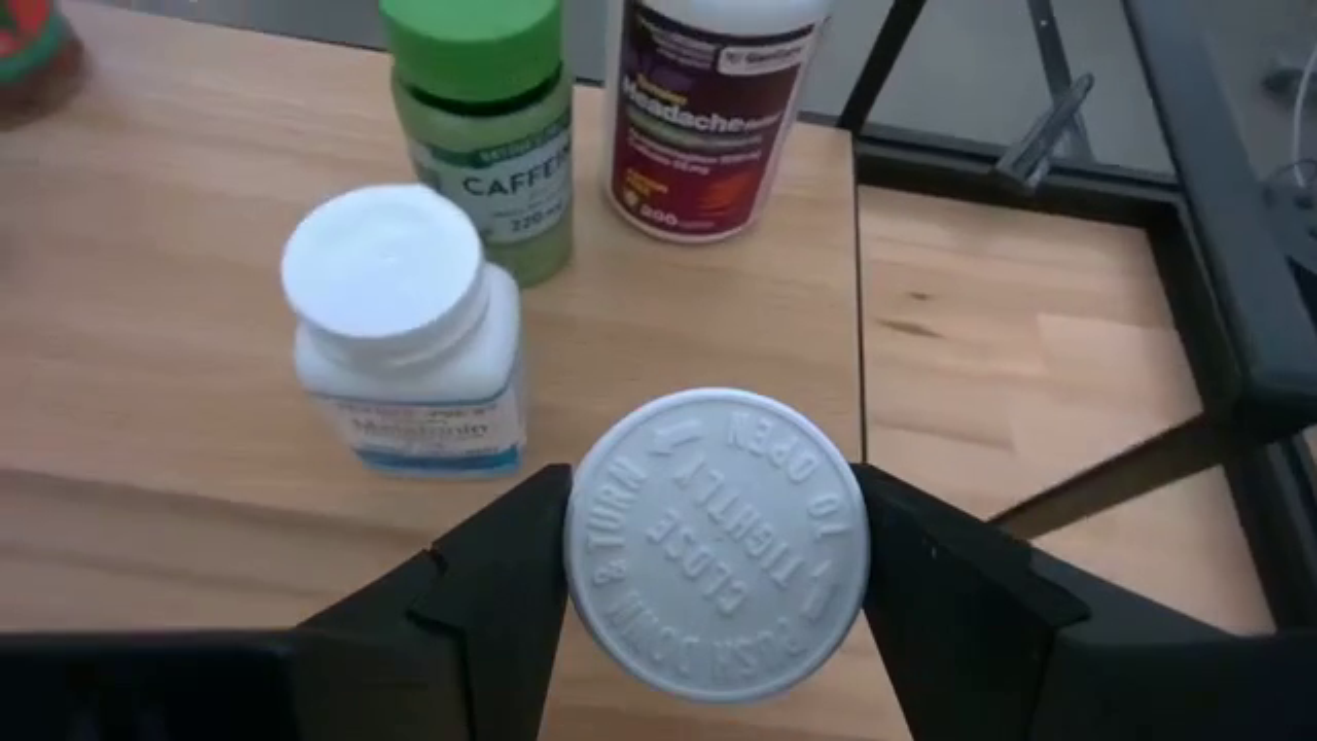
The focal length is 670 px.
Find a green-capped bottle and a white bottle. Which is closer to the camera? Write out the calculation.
Green-capped bottle: pixel (482, 81), depth ≈ 16.0 cm
White bottle: pixel (400, 297), depth ≈ 13.0 cm
Depths: 13.0 < 16.0
Closer: white bottle
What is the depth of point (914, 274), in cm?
30.9
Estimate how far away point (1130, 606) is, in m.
0.06
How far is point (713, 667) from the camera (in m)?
0.09
